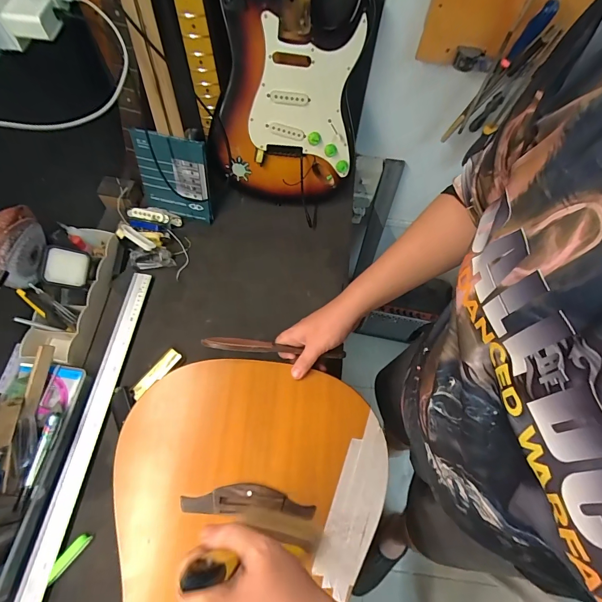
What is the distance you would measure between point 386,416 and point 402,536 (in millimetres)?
449

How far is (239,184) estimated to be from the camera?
30.69 inches

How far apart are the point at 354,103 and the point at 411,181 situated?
305 millimetres

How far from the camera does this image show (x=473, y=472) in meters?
0.300

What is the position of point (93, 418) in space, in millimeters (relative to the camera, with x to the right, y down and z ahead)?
(-364, 205, 607)

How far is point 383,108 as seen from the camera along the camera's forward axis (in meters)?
0.792

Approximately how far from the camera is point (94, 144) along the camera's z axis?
69.6cm

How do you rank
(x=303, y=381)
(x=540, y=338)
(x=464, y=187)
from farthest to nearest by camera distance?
1. (x=303, y=381)
2. (x=464, y=187)
3. (x=540, y=338)

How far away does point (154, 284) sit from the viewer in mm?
724

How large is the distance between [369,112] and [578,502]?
0.813 meters

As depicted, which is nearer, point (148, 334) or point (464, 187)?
point (464, 187)

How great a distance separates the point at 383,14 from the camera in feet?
2.094

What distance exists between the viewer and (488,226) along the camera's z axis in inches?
10.93

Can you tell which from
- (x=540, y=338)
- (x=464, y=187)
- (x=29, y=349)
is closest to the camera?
(x=540, y=338)

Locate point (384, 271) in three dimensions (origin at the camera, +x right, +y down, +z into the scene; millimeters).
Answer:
(122, -43, 507)

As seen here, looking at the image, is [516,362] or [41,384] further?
[41,384]

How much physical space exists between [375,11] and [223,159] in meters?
0.396

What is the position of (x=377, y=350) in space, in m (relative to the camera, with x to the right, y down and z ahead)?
(0.310, 0.201, 1.411)

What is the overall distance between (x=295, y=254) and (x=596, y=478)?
648mm

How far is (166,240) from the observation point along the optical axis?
2.464 ft

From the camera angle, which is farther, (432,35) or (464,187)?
(432,35)

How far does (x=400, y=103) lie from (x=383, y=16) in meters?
0.182

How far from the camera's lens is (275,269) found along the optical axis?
761mm
